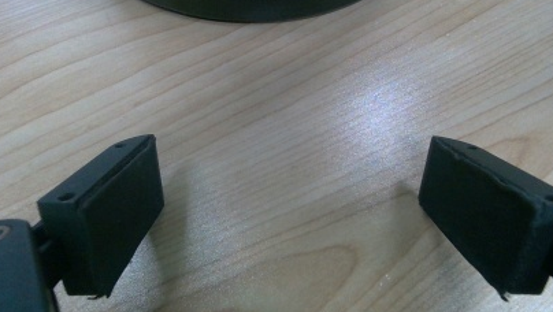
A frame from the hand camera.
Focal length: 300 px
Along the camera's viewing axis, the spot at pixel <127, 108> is 12.7 centimeters out.
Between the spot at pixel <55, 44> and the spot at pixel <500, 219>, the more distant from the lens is the spot at pixel <55, 44>.
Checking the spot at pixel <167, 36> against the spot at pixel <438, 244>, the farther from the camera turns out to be the spot at pixel <167, 36>.
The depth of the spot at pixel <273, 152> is 12.0 centimeters.
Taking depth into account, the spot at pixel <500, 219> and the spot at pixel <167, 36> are 14.9 centimeters apart.
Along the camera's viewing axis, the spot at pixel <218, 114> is 12.7 centimeters out.
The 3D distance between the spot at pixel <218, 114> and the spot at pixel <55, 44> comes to 9.1 centimeters.
